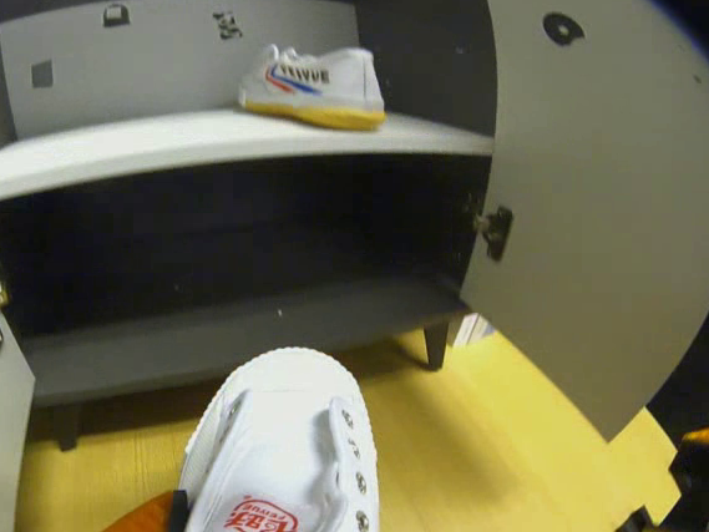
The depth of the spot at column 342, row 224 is 0.58 meters.
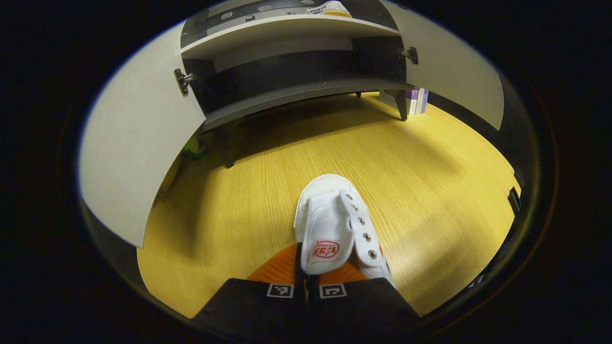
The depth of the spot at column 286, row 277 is 0.08 meters.
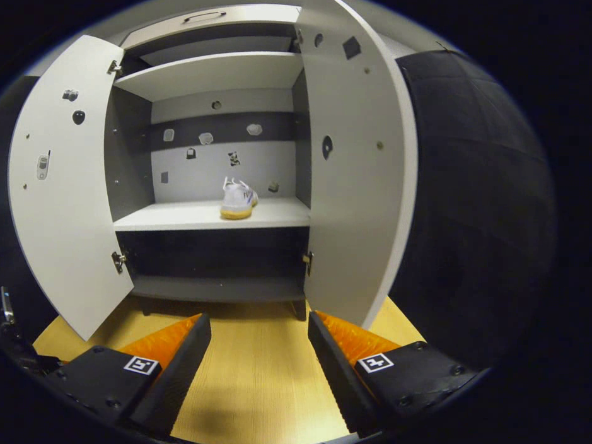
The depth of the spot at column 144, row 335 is 0.34 meters.
